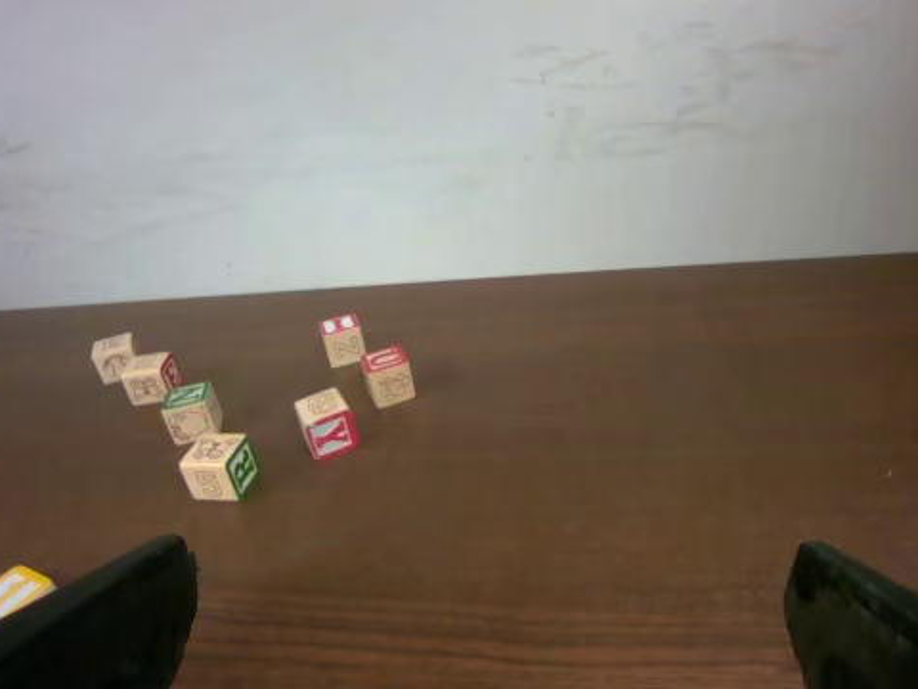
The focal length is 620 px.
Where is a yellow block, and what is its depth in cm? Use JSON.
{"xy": [20, 586], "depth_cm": 29.2}
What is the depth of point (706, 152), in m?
0.558
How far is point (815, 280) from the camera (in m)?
0.552
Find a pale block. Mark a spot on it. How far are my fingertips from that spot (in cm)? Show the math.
Where the fingertips would meet: pixel (486, 570), depth ≈ 9.5 cm
Pale block: pixel (218, 467), depth ≈ 36.1 cm
Forward = object depth - fingertip depth = 36.1 - 9.5 = 26.6 cm
Right of the fingertips ≈ -15.7 cm
Down from the fingertips ≈ 3.9 cm
Straight-line distance = sqrt(forward^2 + right^2 + down^2) = sqrt(26.6^2 + (-15.7)^2 + 3.9^2) = 31.1 cm
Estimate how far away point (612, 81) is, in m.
0.536
